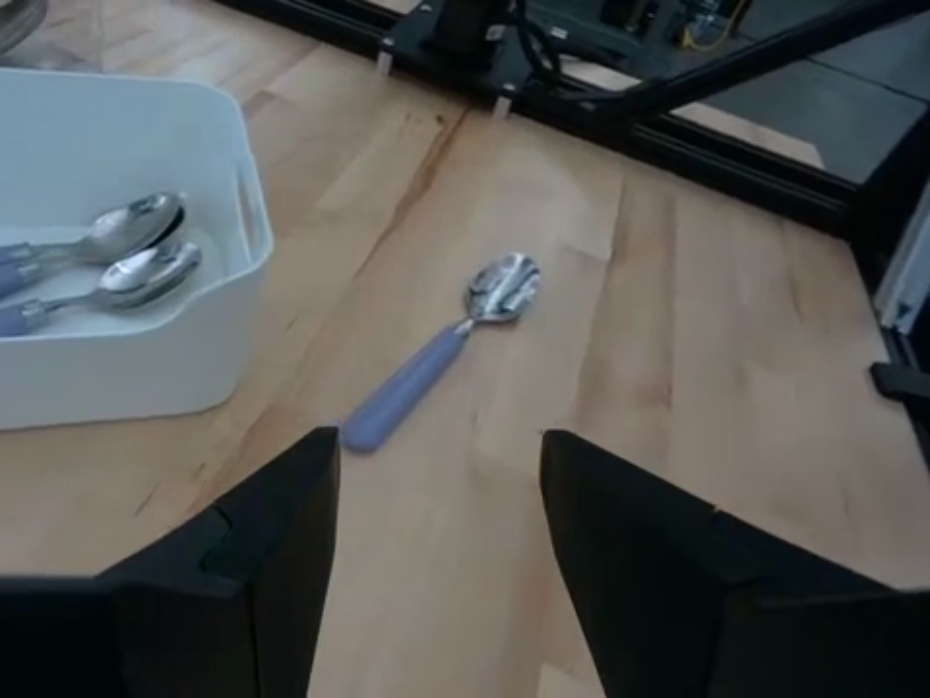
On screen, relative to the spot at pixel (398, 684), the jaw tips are higher.
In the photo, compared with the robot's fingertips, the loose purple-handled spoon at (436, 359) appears higher.
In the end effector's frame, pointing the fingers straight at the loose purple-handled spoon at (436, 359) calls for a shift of 1.2 centimeters to the right and 5.4 centimeters down.
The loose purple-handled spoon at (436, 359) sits 20.5 centimeters from the gripper's fingertips.
